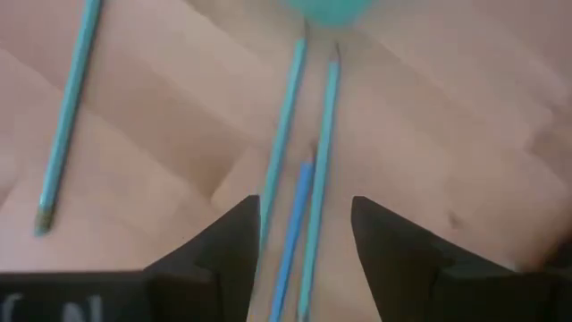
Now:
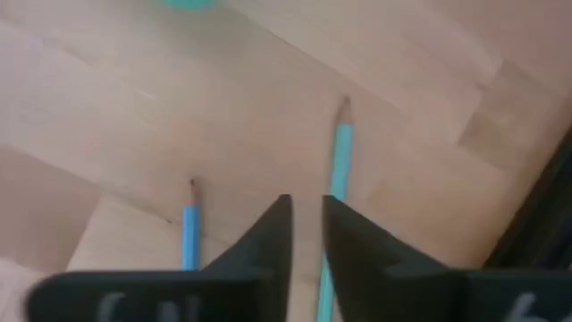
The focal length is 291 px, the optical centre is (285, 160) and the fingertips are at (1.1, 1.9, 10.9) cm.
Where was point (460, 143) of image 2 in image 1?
[525, 150]
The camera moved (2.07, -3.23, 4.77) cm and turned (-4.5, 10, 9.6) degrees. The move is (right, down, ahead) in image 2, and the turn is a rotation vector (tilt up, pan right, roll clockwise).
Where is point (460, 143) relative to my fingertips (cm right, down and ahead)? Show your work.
In image 1: (525, 150)
Lens distortion: small
Corrected for the turn = (525, 150) rotated by (4.5, -10, -9.6) degrees = (446, 98)
Disparity in y = 98 - 143 = -45 px
Pixels from centre = 98 - 160 = -62 px
Depth = (focal length · move down - pixels from centre · move ahead) / disparity = (291 · (-3.23) - (-62) · 4.77) / (-45) = (-939.93 - (-295.74)) / (-45) = -644.19 / (-45) = 14.3 cm
Right of the camera = (x - centre x) · depth / focal length = (460 - 285) · 14.3 / 291 = 8.6 cm
Down from the camera = (y - centre y) · depth / focal length = (143 - 160) · 14.3 / 291 = -0.8 cm
From the fingertips = (right, down, depth) - fingertips = (8.6, -0.8, 14.3) - (1.1, 1.9, 10.9) = (7.5, -2.7, 3.4) cm
Between the fingers? no
